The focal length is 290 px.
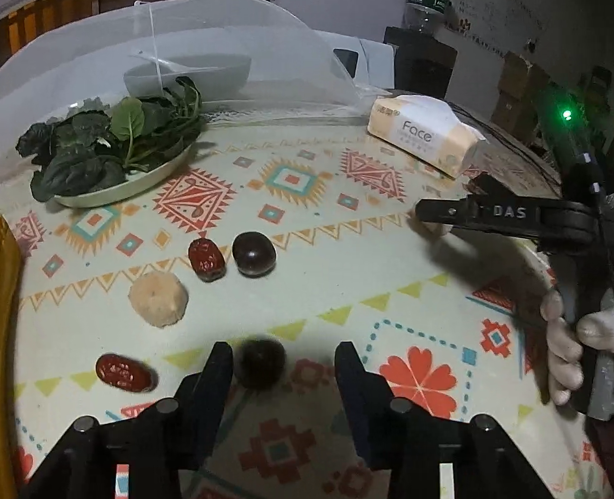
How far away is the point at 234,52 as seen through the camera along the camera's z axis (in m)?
0.357

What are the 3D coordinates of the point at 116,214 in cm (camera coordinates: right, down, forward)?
(-16.1, -3.3, 21.0)

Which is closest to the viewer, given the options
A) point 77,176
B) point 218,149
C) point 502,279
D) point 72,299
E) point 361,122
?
point 72,299

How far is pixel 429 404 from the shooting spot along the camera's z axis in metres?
0.137

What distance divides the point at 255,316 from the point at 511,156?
640 mm

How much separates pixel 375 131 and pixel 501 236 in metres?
0.211

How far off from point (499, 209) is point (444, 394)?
0.362 ft

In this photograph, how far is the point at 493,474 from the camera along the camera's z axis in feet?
0.143

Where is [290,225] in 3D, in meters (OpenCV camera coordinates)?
(-0.012, -0.019, 0.225)

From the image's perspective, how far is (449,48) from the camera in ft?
3.854

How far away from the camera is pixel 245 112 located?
0.353 m

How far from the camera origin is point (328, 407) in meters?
0.132

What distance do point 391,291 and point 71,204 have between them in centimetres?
27.9

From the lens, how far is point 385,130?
35.9 cm

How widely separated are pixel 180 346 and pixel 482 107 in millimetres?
2700

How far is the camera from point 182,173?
262mm

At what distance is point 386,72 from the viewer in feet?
2.901

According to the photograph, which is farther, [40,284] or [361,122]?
[361,122]

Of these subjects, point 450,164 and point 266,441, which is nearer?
point 266,441

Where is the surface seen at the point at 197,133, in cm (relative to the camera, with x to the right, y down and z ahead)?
(-10.2, -11.3, 25.0)

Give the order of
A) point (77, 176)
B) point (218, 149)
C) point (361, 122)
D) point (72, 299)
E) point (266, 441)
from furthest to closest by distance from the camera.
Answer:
point (361, 122) > point (218, 149) > point (77, 176) > point (72, 299) > point (266, 441)

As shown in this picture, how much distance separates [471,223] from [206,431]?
0.591ft

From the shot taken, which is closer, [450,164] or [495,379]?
[495,379]
